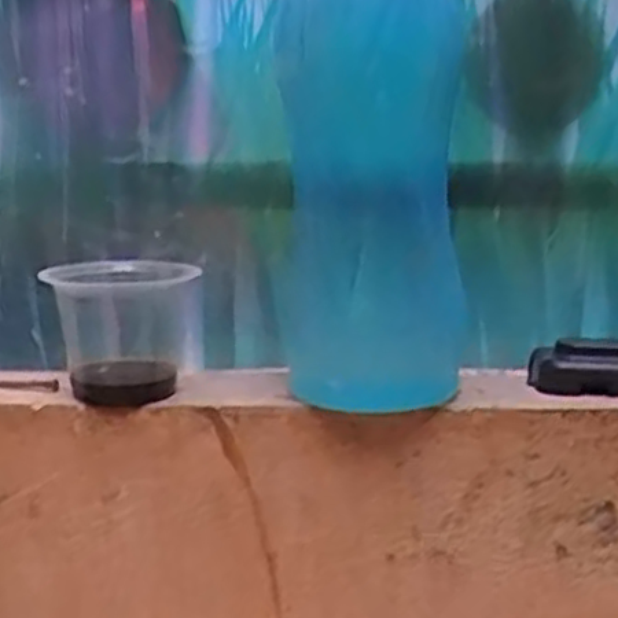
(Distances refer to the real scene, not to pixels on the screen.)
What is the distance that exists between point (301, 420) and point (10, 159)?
23.8 centimetres

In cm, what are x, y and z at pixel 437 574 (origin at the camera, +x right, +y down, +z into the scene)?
(7.2, 14.8, 52.5)

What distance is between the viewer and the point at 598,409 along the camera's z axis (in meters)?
0.50

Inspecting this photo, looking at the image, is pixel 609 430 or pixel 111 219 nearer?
pixel 609 430

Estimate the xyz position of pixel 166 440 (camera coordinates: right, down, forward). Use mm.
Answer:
(-78, 72, 507)

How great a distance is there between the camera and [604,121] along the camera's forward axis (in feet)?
1.82

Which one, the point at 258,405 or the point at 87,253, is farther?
the point at 87,253

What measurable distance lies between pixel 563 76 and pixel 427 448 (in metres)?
0.23

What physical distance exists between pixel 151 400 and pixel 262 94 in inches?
7.54

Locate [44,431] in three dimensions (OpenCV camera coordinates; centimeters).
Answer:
(-14.5, 6.7, 50.7)

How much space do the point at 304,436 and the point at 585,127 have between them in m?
0.26

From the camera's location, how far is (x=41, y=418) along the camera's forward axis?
50.6cm

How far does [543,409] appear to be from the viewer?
502 mm

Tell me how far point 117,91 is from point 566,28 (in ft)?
0.89

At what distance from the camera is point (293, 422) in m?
0.51

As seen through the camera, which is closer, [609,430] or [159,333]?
[609,430]

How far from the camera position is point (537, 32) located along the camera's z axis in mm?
544

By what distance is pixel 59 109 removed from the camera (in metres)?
0.55

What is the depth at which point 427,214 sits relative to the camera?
50.2 centimetres

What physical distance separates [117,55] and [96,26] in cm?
2.1

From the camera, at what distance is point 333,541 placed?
0.52m
